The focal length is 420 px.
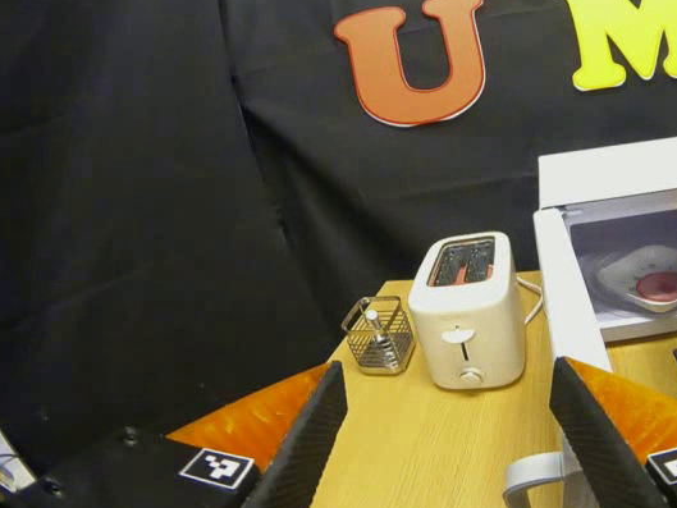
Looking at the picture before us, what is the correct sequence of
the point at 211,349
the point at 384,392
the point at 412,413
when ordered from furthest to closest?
the point at 211,349 → the point at 384,392 → the point at 412,413

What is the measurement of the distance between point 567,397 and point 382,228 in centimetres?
79.4

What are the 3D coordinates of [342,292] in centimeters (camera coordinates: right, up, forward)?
(0.7, -10.9, 103.1)

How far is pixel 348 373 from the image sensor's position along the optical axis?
0.628 meters

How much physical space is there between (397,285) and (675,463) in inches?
32.02

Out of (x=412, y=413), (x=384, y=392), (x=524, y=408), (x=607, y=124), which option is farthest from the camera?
(x=607, y=124)

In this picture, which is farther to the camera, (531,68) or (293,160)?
(293,160)

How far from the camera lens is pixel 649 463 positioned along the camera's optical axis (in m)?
0.062

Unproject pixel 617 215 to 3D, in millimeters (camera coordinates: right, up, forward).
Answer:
(299, 40, 366)

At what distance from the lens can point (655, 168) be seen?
39.9 cm

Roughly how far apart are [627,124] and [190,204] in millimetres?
936

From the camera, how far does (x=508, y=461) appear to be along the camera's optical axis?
1.225 ft

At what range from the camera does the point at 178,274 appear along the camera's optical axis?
0.826m

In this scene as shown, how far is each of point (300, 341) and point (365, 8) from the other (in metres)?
0.893

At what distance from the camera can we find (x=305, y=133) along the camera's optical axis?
2.859ft

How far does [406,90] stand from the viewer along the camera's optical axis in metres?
0.770

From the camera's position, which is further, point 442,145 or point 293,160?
point 293,160

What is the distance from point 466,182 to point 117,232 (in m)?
0.723

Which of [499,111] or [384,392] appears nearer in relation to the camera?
[384,392]

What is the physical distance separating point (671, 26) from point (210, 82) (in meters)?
1.024

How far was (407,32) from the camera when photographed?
72.3 centimetres

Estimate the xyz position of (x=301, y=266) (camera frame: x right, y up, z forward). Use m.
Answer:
(-0.094, -0.038, 1.026)

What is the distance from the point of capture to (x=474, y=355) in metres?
0.466
